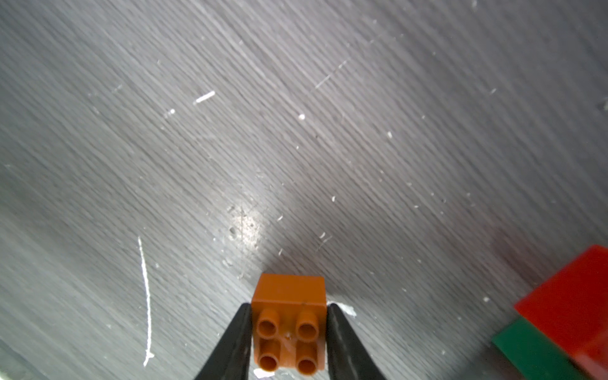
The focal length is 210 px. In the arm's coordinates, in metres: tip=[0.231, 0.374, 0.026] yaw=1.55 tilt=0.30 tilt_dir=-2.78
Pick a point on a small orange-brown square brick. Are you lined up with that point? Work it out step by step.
Small orange-brown square brick: at (289, 296)
Spot straight below the gripper: (294, 313)
Offset right in the image: about -0.001 m
Offset up in the image: about 0.011 m
Image right, in the arm's axes = (cos(yaw), sin(yaw)) = (cos(1.55), sin(1.55)) = (0.021, 1.000)
Image up, in the arm's axes = (-sin(yaw), cos(yaw)) = (-1.000, 0.021)
Move = offset right * image right + offset up * image up = -0.001 * (0.021, 1.000) + 0.011 * (-1.000, 0.021) = (-0.011, -0.001) m
Target = tip + move = (0.231, 0.374) + (-0.011, -0.001) = (0.220, 0.373) m
Distance to move = sqrt((-0.011)^2 + (-0.001)^2) = 0.011 m
Lined up (within 0.02 m)? 0.011 < 0.02, so yes
